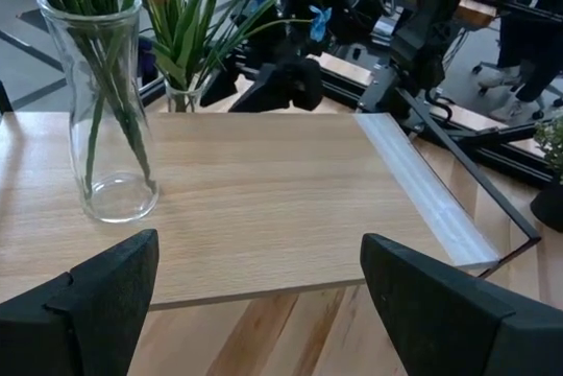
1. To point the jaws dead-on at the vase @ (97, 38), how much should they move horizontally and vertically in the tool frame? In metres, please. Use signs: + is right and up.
(-0.075, 0.069)
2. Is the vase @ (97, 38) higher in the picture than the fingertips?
yes
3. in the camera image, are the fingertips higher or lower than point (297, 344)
higher
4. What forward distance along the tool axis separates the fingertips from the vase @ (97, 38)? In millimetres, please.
75
